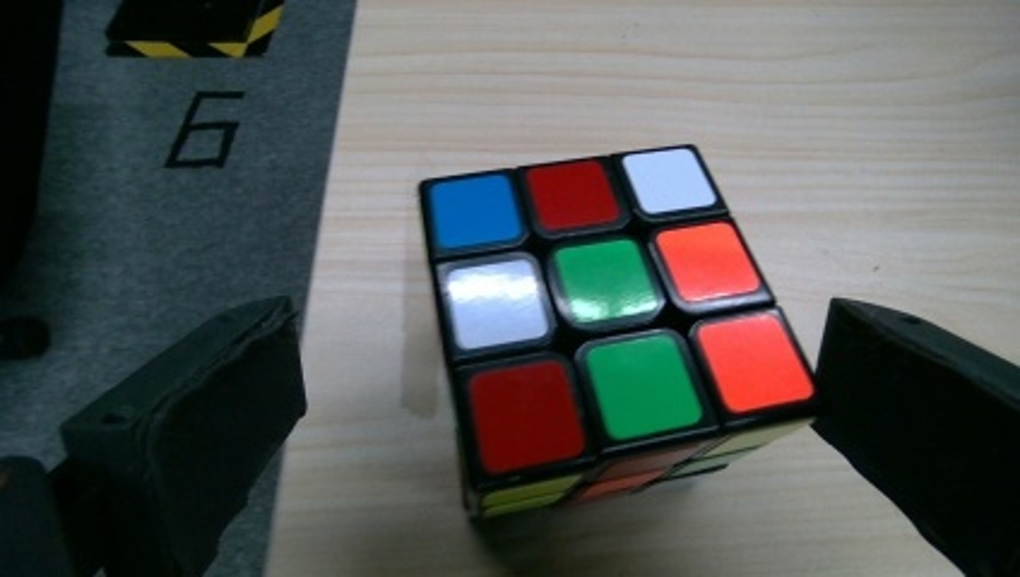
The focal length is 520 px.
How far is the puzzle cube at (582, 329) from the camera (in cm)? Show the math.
True span: about 5.4 cm
Edge pixels: (444, 350), (772, 301)
Apparent span = sqrt((772 - 444)^2 + (350 - 301)^2) = 332 px
Depth = focal length * true span / apparent span = 520 * 5.4 / 332 = 8.5 cm
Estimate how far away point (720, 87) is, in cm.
19.8
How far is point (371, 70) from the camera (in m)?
0.20
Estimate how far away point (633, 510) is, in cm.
12.3
